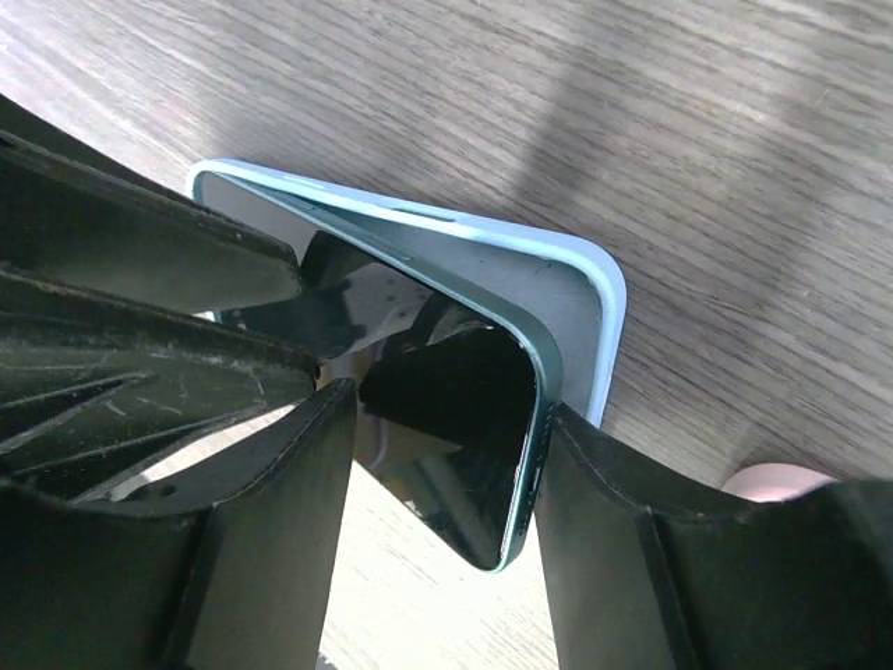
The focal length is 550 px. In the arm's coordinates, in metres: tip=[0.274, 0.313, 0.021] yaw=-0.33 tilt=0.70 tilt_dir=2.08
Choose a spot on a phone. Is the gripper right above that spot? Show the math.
Phone: at (454, 369)
Where the gripper would land: (438, 400)
Offset right in the image ~ 0.011 m
Offset up in the image ~ 0.017 m
Image right, in the arm's axes = (cos(yaw), sin(yaw)) = (cos(-0.33), sin(-0.33)) = (0.946, -0.324)
Image up, in the arm's axes = (-sin(yaw), cos(yaw)) = (0.324, 0.946)
Move = offset right * image right + offset up * image up = 0.011 * (0.946, -0.324) + 0.017 * (0.324, 0.946) = (0.016, 0.013) m
New position = tip + move = (0.274, 0.313) + (0.016, 0.013) = (0.290, 0.326) m
Length of the move = sqrt(0.016**2 + 0.013**2) = 0.021 m
Lined up (within 0.02 m)? 0.021 >= 0.02, so no
